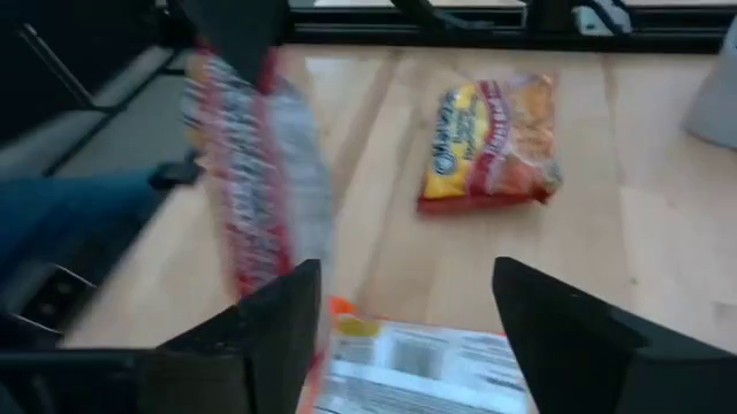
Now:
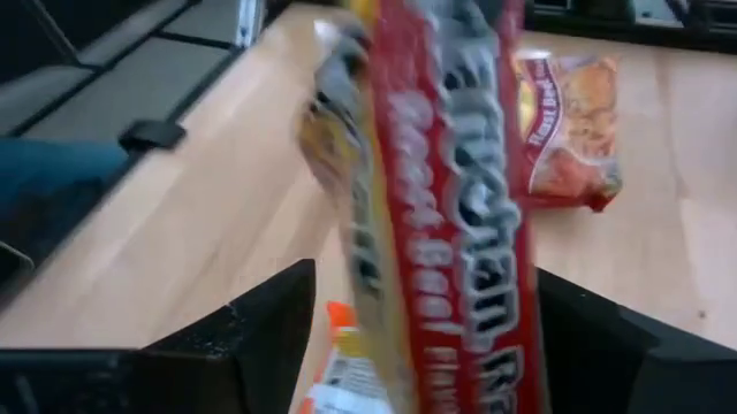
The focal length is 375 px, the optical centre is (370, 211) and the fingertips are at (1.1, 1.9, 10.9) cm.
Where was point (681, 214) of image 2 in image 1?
[620, 201]
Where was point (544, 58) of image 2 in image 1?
[494, 79]
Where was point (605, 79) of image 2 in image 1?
[544, 94]
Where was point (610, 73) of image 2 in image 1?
[549, 88]
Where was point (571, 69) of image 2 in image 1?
[517, 88]
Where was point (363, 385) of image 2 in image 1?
[359, 356]
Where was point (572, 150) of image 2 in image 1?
[520, 155]
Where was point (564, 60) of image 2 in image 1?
[511, 80]
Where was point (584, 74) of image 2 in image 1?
[527, 91]
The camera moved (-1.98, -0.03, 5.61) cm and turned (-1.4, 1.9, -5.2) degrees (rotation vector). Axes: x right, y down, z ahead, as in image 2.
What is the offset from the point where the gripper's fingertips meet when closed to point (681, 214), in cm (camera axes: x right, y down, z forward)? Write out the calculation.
Match in image 1: (620, 201)
Lens distortion: small
Without the rotation = (620, 201) rotated by (1.4, -1.9, 5.2) degrees = (603, 214)
Parallax in x = 603 − 681 = -78 px
Pixels from centre = 603 − 370 = 233 px
Depth = (focal length × move right − pixels from centre × move ahead) ÷ parallax = (375 × (-1.98) − 233 × 5.61) ÷ (-78) = (-742.5 − 1307.13) ÷ (-78) = -2049.63 ÷ (-78) = 26.3 cm
Right of the camera ≈ 22.1 cm
Down from the camera ≈ 0.2 cm
Offset = (right, down, depth) − fingertips = (22.1, 0.2, 26.3) − (1.1, 1.9, 10.9) = (21.0, -1.7, 15.4) cm
Is that point where the fingertips would close? no
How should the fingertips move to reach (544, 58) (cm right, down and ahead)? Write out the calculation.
Match in image 1: (494, 79)
Lens distortion: small
Without the rotation = (494, 79) rotated by (1.4, -1.9, 5.2) degrees = (493, 81)
Parallax in x = 493 − 544 = -51 px
Pixels from centre = 493 − 370 = 123 px
Depth = (focal length × move right − pixels from centre × move ahead) ÷ parallax = (375 × (-1.98) − 123 × 5.61) ÷ (-51) = (-742.5 − 690.03) ÷ (-51) = -1432.53 ÷ (-51) = 28.1 cm
Right of the camera ≈ 13.1 cm
Down from the camera ≈ -11.6 cm
Offset = (right, down, depth) − fingertips = (13.1, -11.6, 28.1) − (1.1, 1.9, 10.9) = (12.0, -13.5, 17.2) cm
Is that point where the fingertips would close? no
